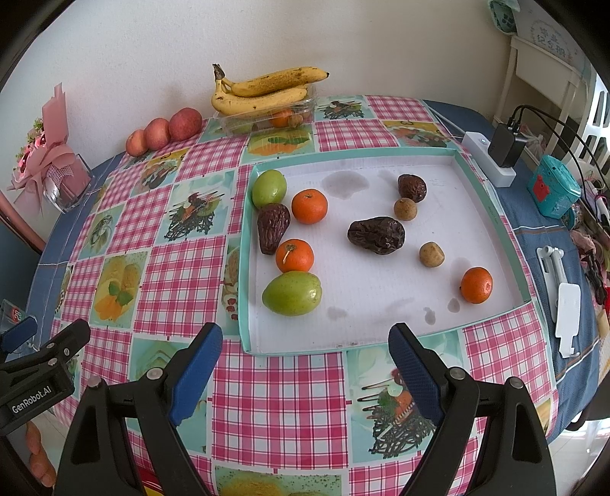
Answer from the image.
I'd like to know which is nearer the camera: the spot at x=252, y=343 or the spot at x=156, y=255.
The spot at x=252, y=343, I think.
How far does the spot at x=370, y=416 lie from the point of view of this shot? Report lengths in centimeters.
I'd estimate 16.0 centimetres.
which one is more distant the spot at x=327, y=233 or the spot at x=402, y=302
The spot at x=327, y=233 is farther.
Measure the spot at x=345, y=238 to the spot at x=345, y=120, straight line. Report lengths in centimeters.
27.2 centimetres or so.
Tell me the distance from the viewpoint to the spot at x=345, y=238. Report lengths in centimeters.
Approximately 24.2 centimetres.
